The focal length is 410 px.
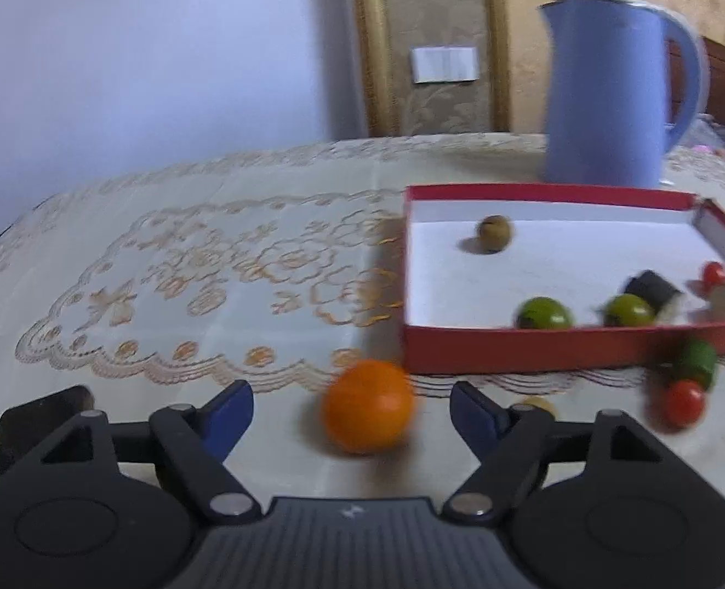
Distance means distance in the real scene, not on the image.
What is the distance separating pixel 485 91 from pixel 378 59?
307 mm

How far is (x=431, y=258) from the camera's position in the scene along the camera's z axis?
0.307 metres

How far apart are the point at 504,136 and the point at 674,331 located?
1.679ft

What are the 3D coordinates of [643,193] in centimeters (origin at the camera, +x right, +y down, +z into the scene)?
(27.0, -9.5, 31.5)

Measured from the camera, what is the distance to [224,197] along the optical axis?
1.545 ft

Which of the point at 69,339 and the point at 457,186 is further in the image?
the point at 457,186

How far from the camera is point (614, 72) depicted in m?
0.307

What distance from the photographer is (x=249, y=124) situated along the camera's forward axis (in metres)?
0.955

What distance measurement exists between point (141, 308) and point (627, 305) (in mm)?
339

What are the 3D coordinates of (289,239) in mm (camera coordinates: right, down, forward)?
(-65, -50, 360)

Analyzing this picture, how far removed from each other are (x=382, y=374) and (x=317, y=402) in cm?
5.7

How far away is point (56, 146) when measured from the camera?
826 mm

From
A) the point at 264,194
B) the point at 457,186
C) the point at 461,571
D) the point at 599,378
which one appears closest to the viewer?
the point at 461,571

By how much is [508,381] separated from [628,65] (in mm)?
346

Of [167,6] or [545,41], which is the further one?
[545,41]

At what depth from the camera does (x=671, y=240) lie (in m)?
0.299

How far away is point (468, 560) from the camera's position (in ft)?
0.161

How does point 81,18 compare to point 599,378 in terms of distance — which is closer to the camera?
point 599,378

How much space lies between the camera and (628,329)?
0.584ft

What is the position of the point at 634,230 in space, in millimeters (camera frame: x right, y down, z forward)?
(254, -58, 316)

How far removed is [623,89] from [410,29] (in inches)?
27.16

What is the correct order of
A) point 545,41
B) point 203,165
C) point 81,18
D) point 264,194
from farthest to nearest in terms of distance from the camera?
1. point 545,41
2. point 81,18
3. point 203,165
4. point 264,194

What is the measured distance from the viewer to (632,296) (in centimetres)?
19.8
